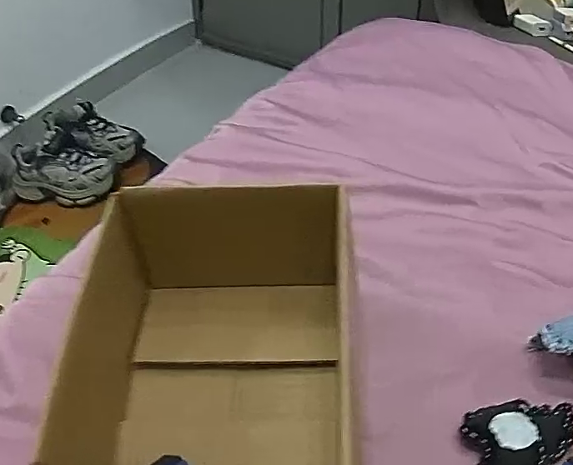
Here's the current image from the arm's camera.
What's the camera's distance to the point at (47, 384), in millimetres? about 395 mm
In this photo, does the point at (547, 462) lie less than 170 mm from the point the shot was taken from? nope
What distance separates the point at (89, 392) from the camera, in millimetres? about 329 mm
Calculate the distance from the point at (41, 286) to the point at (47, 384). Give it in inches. about 4 in
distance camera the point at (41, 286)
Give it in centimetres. about 46 cm
